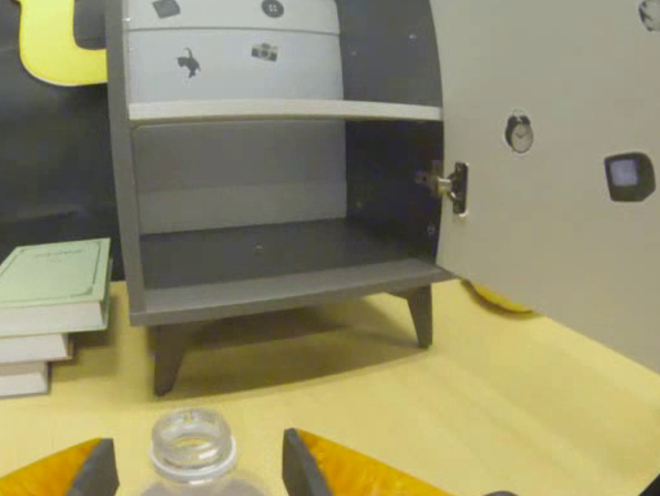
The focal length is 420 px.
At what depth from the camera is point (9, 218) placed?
61.7 centimetres

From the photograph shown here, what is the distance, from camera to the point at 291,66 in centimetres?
63.7

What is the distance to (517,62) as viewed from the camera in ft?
1.123

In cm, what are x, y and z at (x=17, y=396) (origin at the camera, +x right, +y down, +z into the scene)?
(-35.4, 21.2, 35.4)

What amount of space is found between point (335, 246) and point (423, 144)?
0.199 m

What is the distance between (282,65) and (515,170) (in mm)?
444

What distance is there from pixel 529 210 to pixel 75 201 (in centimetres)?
75.1

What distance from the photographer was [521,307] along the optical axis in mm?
662

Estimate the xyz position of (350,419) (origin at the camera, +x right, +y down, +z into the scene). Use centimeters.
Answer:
(3.4, 20.9, 41.7)

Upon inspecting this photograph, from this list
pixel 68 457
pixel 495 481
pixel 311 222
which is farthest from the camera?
pixel 311 222

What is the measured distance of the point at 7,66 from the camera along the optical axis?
537 millimetres

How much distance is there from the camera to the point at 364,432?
39.6cm

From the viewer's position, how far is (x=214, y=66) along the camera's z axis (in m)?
0.584

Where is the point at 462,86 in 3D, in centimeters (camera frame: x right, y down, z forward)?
(16.5, -19.9, 42.3)

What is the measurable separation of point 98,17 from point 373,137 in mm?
605

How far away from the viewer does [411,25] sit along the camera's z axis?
47.7 cm

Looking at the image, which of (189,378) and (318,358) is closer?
(189,378)

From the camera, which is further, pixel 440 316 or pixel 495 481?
pixel 440 316

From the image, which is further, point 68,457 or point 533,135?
point 533,135

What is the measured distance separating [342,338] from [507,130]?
0.385 metres

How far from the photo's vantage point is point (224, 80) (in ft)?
1.965

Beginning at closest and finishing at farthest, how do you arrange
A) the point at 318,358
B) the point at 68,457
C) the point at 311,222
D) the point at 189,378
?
1. the point at 68,457
2. the point at 189,378
3. the point at 318,358
4. the point at 311,222
